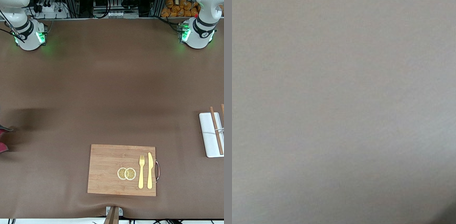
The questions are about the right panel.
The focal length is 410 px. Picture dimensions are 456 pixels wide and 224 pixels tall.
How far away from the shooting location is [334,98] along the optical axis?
0.199 m

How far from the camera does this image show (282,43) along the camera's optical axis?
0.685 feet

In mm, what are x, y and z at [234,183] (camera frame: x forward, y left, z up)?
(207, 51, -35)

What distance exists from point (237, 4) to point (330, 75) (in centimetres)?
5.8

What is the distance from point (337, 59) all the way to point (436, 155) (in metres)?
0.066

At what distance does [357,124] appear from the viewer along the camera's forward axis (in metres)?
0.194

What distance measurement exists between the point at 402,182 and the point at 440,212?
2.3cm

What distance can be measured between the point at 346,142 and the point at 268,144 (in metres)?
0.038

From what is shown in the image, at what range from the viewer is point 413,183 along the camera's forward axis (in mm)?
184

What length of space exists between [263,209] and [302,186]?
0.022 m

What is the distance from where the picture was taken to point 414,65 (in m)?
0.190

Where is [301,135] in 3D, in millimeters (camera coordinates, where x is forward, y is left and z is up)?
(201, 19, -12)

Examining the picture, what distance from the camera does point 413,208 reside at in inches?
7.19

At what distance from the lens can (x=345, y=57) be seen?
20.0 centimetres

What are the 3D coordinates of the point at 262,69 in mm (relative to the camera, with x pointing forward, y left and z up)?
(210, 37, 20)

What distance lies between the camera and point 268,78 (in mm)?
209

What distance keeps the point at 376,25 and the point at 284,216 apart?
0.328 ft

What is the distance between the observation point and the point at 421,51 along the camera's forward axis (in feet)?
0.625
